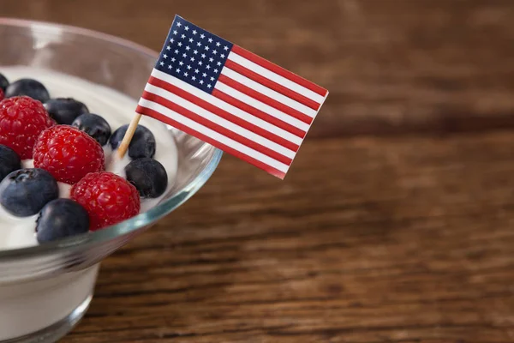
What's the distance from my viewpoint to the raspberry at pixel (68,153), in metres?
0.310 m

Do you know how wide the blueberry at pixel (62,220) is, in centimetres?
1.4 cm

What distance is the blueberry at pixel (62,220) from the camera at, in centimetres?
29.0 cm

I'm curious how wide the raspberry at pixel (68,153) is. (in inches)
0.8 in

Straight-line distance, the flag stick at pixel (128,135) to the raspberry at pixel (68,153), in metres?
0.022 m

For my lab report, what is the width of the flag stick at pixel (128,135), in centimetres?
0.2 cm

